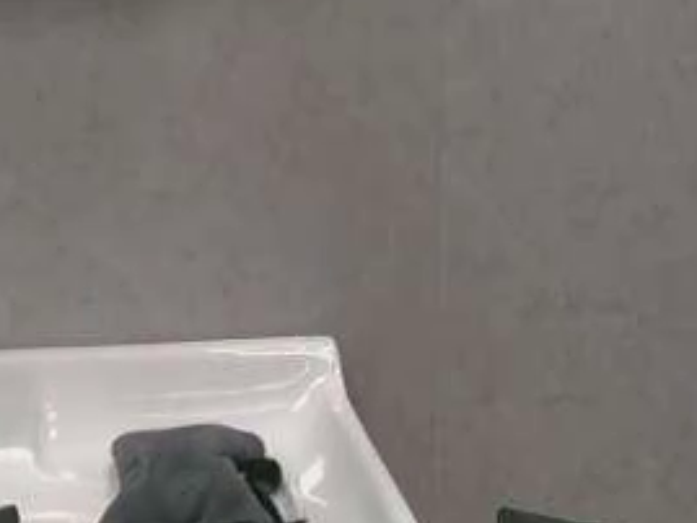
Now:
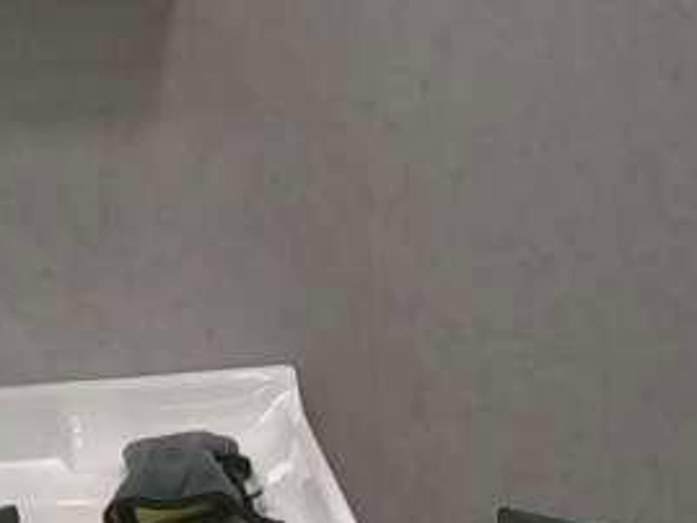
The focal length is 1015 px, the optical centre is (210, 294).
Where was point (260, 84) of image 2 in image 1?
out of view
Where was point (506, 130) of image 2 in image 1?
[628, 40]
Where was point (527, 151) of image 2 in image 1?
[652, 69]
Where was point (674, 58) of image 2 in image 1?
out of view
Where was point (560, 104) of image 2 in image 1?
out of view
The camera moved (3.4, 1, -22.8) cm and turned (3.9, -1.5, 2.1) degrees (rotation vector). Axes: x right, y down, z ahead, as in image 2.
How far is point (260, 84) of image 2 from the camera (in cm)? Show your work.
In image 1: out of view, so can't triangulate
Estimated depth ≈ 93.6 cm
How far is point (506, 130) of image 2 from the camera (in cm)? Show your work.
In image 1: (628, 40)
Lens distortion: small
Without the rotation = (628, 40) rotated by (-3.9, 1.5, -2.1) degrees = (644, 94)
Shift in x = 644 - 506 = 138 px
Pixels from centre = 644 - 210 = 434 px
Depth = (focal length * move right - pixels from centre * move ahead) / shift = (1015 * 3.4 - 434 * (-22.8)) / 138 = (3451 - (-9895.2)) / 138 = 13346.2 / 138 = 96.7 cm
